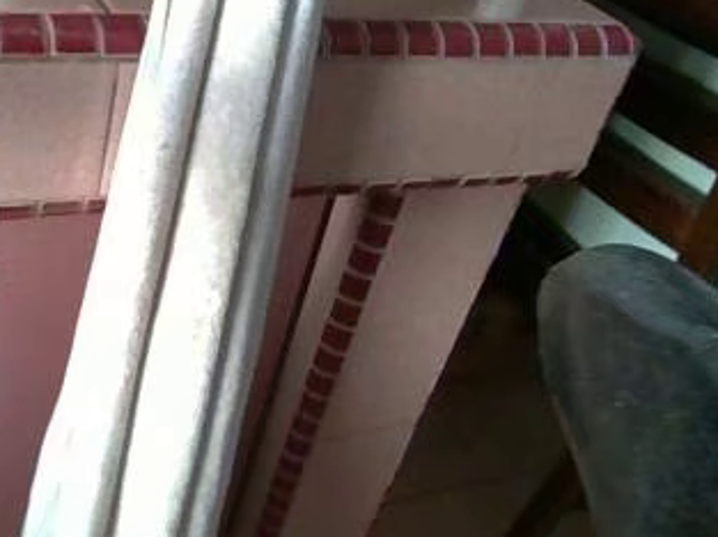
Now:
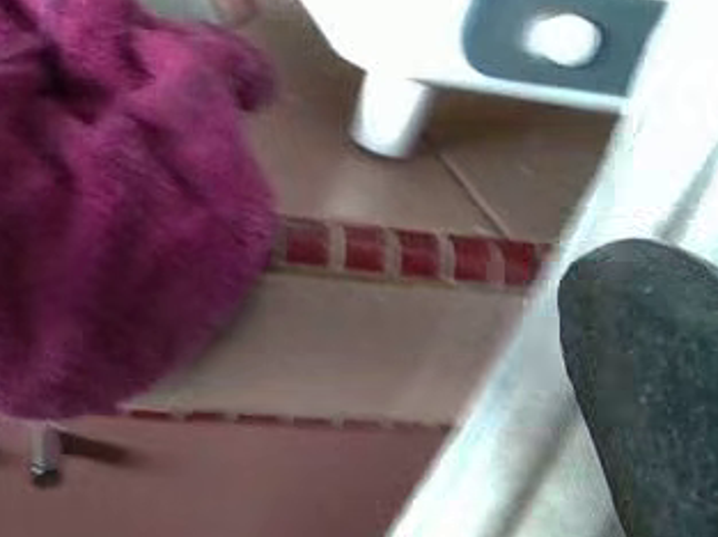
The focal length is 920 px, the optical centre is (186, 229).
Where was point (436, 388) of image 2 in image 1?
[76, 169]
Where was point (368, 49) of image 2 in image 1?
out of view
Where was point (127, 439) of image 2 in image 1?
out of view
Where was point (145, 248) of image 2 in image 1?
out of view
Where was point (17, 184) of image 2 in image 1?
out of view
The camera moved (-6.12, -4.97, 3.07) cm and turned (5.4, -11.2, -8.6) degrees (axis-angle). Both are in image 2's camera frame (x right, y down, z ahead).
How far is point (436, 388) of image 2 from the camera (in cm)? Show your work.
In image 1: (76, 169)
Lens distortion: small
Corrected for the turn = (76, 169) rotated by (-5.4, 11.2, 8.6) degrees = (260, 254)
Shift in x = 260 - 436 = -176 px
Pixels from centre = 260 - 186 = 74 px
Depth = (focal length * move right - pixels from centre * move ahead) / shift = (920 * (-6.12) - 74 * 3.07) / (-176) = (-5630.4 - 227.18) / (-176) = -5857.58 / (-176) = 33.3 cm
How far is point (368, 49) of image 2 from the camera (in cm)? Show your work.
In image 1: out of view, so can't triangulate
Depth ~ 30.8 cm
